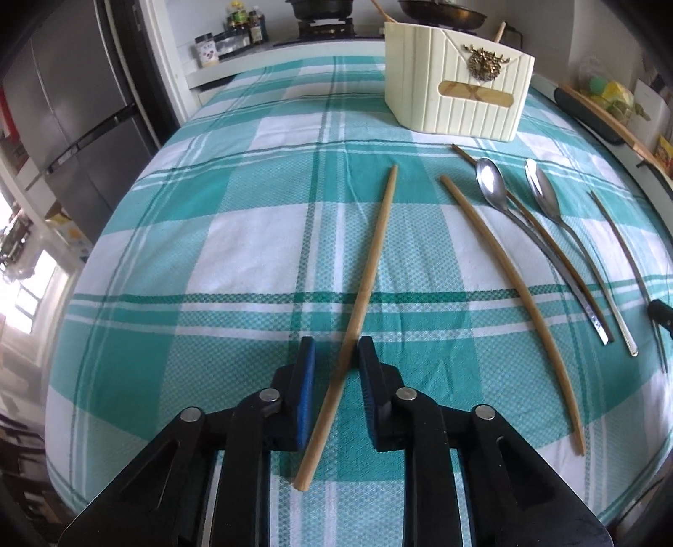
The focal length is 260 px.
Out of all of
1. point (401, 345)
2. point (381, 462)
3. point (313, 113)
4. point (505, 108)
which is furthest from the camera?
point (313, 113)

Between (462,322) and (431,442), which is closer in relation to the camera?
(431,442)

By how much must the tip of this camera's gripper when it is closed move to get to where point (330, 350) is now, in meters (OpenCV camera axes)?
(-0.002, 0.002, -0.001)

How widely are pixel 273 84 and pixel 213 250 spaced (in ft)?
1.445

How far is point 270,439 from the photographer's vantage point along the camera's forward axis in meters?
0.062

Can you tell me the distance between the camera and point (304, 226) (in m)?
0.177

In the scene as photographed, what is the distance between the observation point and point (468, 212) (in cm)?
17.2

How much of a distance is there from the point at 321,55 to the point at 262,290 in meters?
0.673

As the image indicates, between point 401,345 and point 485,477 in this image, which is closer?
point 485,477

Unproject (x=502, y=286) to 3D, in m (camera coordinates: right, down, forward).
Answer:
(0.106, 0.005, 0.140)

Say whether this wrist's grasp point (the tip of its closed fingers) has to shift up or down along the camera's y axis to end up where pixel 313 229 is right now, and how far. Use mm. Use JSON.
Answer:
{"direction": "up", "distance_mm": 68}

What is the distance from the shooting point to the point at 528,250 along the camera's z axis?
0.152 meters

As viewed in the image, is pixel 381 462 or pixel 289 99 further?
pixel 289 99

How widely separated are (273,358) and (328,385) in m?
0.032

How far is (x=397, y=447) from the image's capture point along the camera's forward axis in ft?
0.207

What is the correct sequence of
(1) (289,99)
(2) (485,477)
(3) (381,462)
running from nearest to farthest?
(2) (485,477) → (3) (381,462) → (1) (289,99)

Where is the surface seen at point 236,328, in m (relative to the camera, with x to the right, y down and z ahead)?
(-0.056, 0.028, 0.139)

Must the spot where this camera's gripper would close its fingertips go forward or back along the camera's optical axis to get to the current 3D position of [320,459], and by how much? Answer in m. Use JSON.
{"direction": "back", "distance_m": 0.032}

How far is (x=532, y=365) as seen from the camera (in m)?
0.110

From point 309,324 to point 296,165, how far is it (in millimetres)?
152

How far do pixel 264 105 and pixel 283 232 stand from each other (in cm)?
29.0

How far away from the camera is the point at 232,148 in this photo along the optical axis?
0.840 feet

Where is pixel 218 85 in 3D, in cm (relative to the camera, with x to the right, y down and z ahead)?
(-33.7, -56.1, 54.4)

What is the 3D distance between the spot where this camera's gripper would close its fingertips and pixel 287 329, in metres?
0.027

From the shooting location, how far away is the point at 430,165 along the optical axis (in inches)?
8.29

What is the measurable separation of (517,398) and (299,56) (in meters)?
0.772

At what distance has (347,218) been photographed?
0.178 meters
